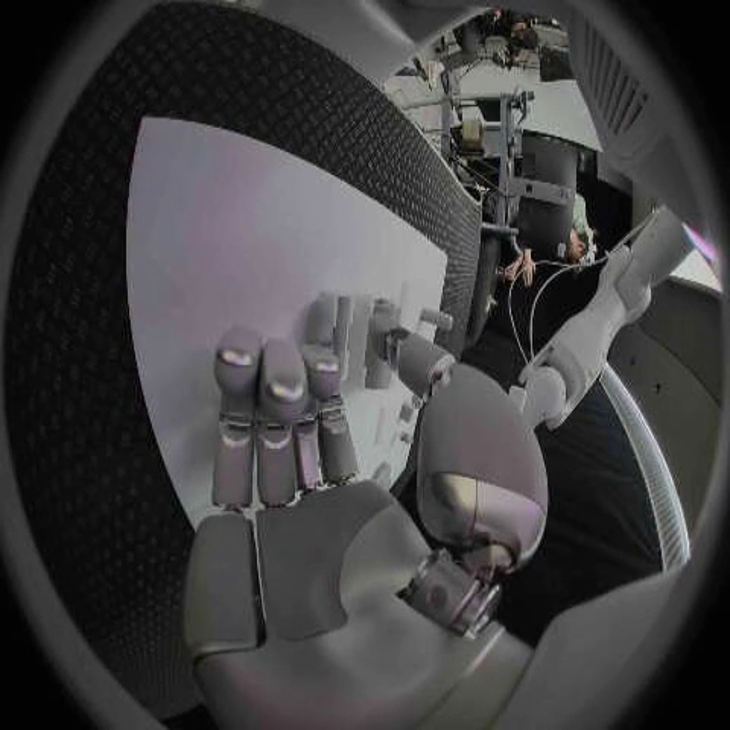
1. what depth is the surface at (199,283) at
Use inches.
3 in
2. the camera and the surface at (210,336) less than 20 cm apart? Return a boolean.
true
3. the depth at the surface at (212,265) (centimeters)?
8 cm
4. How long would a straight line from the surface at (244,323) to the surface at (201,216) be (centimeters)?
5 cm
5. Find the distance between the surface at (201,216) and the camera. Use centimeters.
7 cm
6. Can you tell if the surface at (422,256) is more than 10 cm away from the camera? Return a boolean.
true
